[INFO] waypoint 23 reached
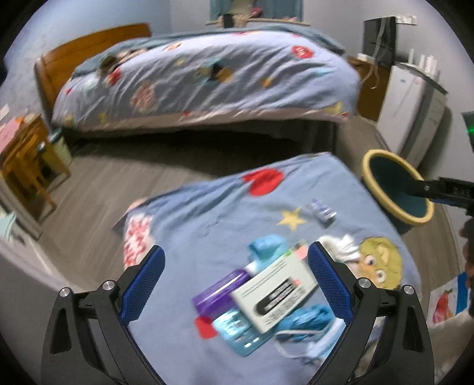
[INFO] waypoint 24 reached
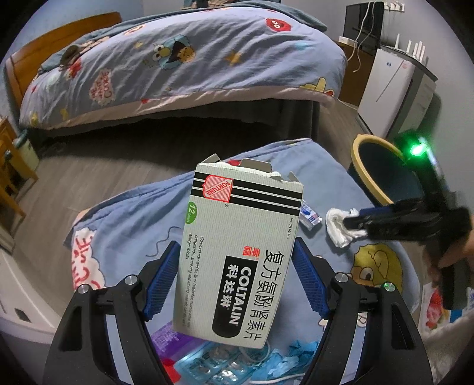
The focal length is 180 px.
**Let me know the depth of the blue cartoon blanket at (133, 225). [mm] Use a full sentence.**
The distance from the camera to the blue cartoon blanket at (133, 225) is 229 mm.

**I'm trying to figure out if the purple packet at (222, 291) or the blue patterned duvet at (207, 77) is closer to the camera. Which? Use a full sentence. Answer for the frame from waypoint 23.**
In the comparison between the purple packet at (222, 291) and the blue patterned duvet at (207, 77), the closer to the camera is the purple packet.

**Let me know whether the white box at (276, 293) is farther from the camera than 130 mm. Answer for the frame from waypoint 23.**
yes

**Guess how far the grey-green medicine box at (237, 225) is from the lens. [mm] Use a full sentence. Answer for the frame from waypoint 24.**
The grey-green medicine box at (237, 225) sits 107 mm from the camera.

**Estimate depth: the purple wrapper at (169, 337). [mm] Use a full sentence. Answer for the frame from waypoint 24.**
In camera coordinates, the purple wrapper at (169, 337) has a depth of 133 mm.

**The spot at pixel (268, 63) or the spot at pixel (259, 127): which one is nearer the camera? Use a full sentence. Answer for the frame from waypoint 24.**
Measured from the camera, the closer of the spot at pixel (268, 63) and the spot at pixel (259, 127) is the spot at pixel (268, 63).

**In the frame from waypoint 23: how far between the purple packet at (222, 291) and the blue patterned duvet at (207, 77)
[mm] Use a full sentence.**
The purple packet at (222, 291) and the blue patterned duvet at (207, 77) are 645 mm apart.

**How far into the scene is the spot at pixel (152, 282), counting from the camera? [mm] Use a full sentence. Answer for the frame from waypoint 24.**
The range from the camera to the spot at pixel (152, 282) is 74 mm.

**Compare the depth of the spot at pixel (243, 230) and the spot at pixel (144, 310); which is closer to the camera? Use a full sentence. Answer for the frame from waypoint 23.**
Between the spot at pixel (243, 230) and the spot at pixel (144, 310), the one closer to the camera is the spot at pixel (144, 310).

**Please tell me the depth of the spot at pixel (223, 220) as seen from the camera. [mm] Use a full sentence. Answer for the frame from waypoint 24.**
Along the camera's viewing axis, the spot at pixel (223, 220) is 107 mm out.

